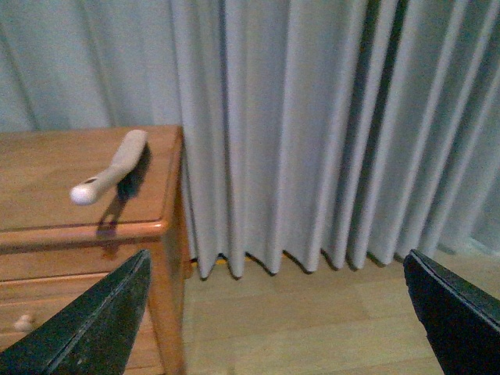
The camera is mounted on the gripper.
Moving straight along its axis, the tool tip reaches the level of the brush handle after 24.5 cm.
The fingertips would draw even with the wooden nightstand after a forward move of 26.7 cm.
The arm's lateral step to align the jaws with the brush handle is 20.7 cm left.
